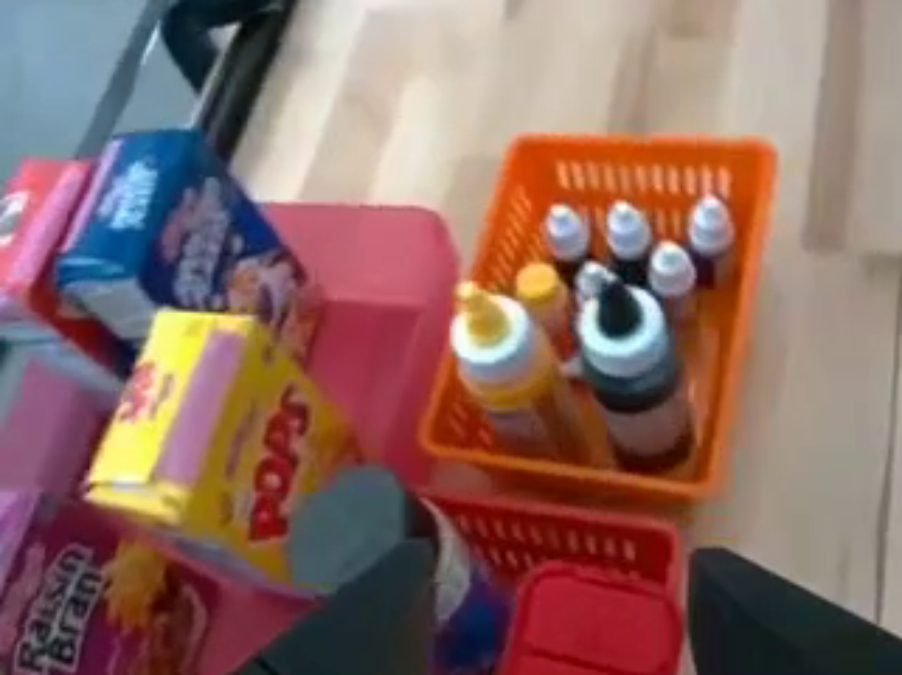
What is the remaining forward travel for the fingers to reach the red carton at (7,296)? Approximately 0.242 metres.
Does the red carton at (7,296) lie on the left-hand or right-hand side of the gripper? left
